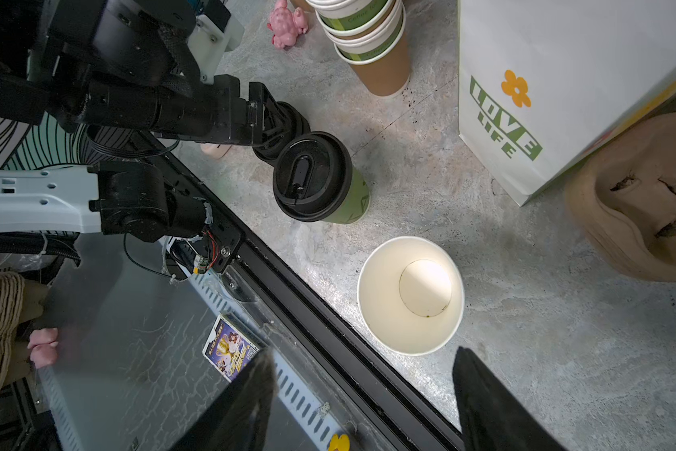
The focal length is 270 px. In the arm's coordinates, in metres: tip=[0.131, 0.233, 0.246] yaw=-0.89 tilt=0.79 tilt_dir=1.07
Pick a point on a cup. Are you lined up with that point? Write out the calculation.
Cup: at (408, 287)
Where the gripper would land if lowered straight down: (434, 307)
Error right in the picture ≈ -0.028 m
Error up in the picture ≈ 0.021 m
Picture right, in the arm's axes = (cos(yaw), sin(yaw)) = (cos(-0.89), sin(-0.89)) = (0.629, -0.777)
Picture up, in the arm's axes = (-sin(yaw), cos(yaw)) = (0.777, 0.629)
Move = error right × picture right + error up × picture up = -0.028 × (0.629, -0.777) + 0.021 × (0.777, 0.629) = (-0.001, 0.035) m
Target = tip + move = (0.131, 0.233) + (-0.001, 0.035) = (0.130, 0.268) m
Length of the move = √((-0.001)² + 0.035²) = 0.035 m
Lined up (within 0.02 m)? 0.035 ≥ 0.02, so no
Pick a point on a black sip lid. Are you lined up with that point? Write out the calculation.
Black sip lid: at (312, 169)
Where the gripper would land if lowered straight down: (434, 307)
Error right in the picture ≈ -0.092 m
Error up in the picture ≈ 0.125 m
Picture right, in the arm's axes = (cos(yaw), sin(yaw)) = (cos(-0.89), sin(-0.89)) = (0.629, -0.777)
Picture up, in the arm's axes = (-sin(yaw), cos(yaw)) = (0.777, 0.629)
Move = error right × picture right + error up × picture up = -0.092 × (0.629, -0.777) + 0.125 × (0.777, 0.629) = (0.039, 0.150) m
Target = tip + move = (0.131, 0.233) + (0.039, 0.150) = (0.170, 0.383) m
Length of the move = √(0.039² + 0.150²) = 0.155 m
Lined up (within 0.02 m)? 0.155 ≥ 0.02, so no
